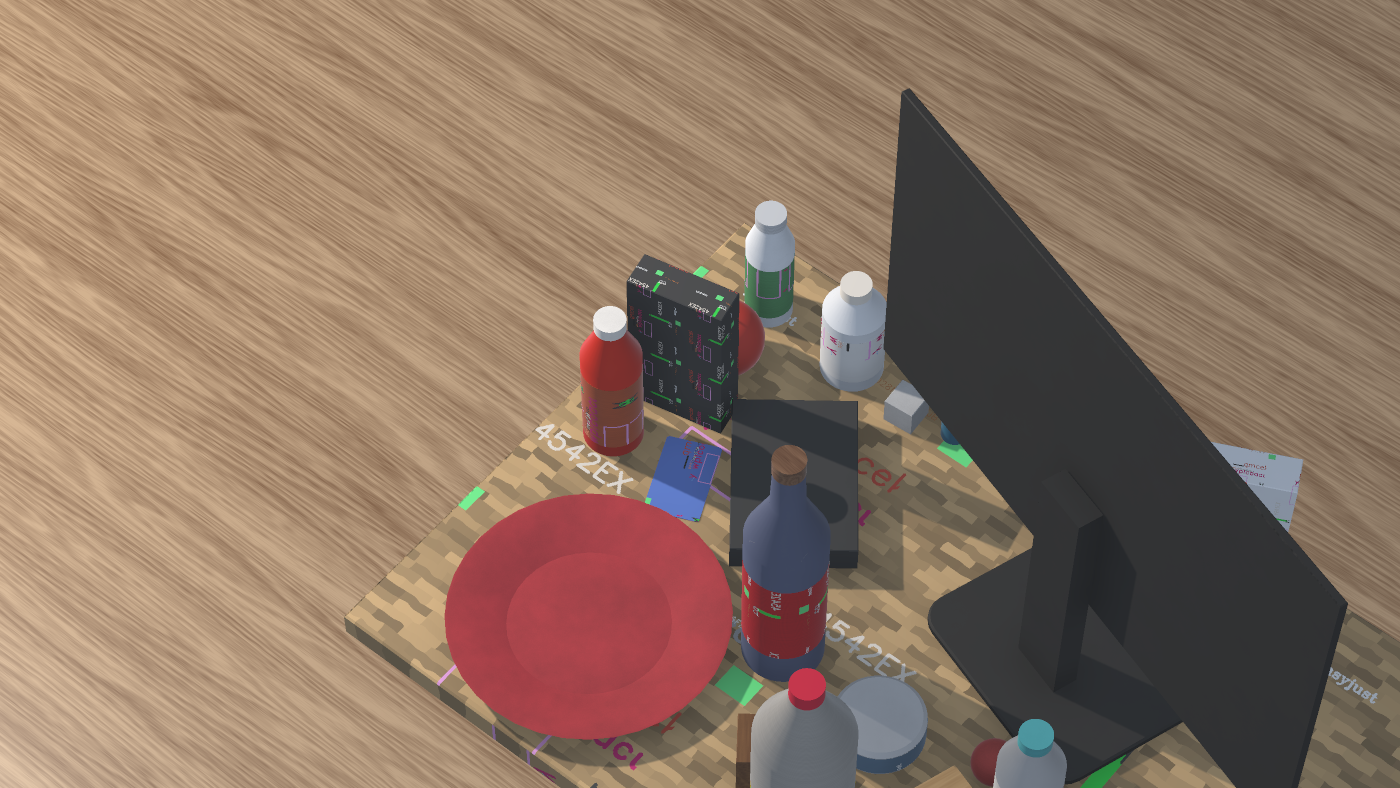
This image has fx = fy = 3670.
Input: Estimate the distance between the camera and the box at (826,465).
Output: Depth: 3.40 m.
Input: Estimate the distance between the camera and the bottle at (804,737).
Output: Depth: 2.96 m.
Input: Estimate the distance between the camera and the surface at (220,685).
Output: Depth: 4.09 m.
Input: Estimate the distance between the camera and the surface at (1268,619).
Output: Depth: 2.88 m.
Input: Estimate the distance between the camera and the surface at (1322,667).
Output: Depth: 2.83 m.
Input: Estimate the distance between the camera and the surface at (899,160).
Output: Depth: 3.12 m.
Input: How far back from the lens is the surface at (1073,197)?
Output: Maybe 4.49 m.
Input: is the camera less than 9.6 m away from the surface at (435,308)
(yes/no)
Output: yes
